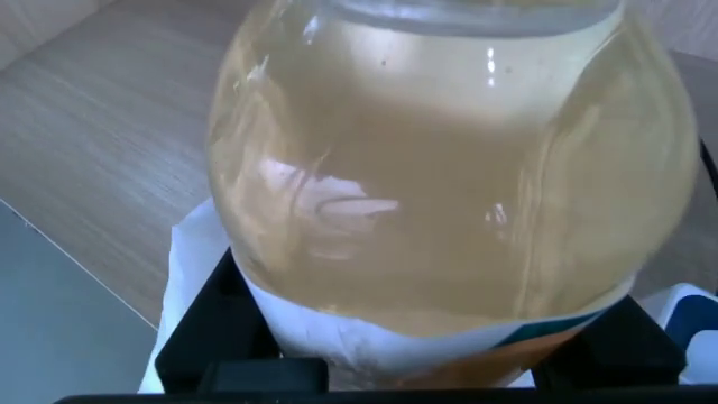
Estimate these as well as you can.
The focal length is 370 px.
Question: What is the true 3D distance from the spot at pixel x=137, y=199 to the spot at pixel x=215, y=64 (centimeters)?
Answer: 20.7 cm.

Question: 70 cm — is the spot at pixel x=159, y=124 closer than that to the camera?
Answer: Yes.

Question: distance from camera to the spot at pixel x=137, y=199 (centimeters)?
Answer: 34.1 cm.

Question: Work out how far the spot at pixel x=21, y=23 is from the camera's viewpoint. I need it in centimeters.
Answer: 45.2 cm.

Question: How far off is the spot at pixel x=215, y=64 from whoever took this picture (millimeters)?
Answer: 455 mm.

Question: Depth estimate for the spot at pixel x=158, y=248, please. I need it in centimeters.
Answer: 30.2 cm.

